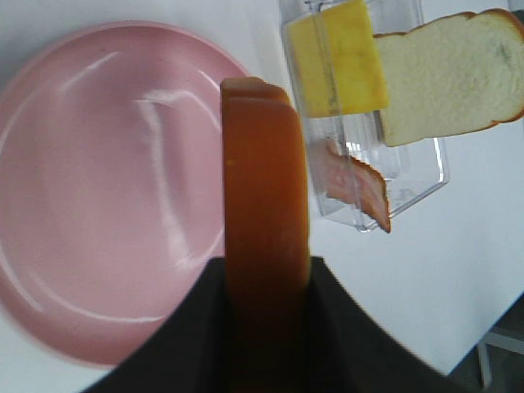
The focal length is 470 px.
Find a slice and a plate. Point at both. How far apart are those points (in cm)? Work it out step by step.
Slice: pixel (460, 73), depth ~ 40.4 cm
Plate: pixel (97, 197), depth ~ 29.6 cm
Gap across the image ~ 28.9 cm
Depth gap = 40.4 - 29.6 = 10.8 cm
Total distance = sqrt(gap across the image**2 + depth gap**2) = sqrt(28.9**2 + 10.8**2) = 30.9 cm
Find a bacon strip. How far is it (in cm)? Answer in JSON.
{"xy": [333, 170], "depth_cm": 39.4}
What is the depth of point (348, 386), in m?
0.071
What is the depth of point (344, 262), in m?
0.447
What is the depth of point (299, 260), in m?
0.097
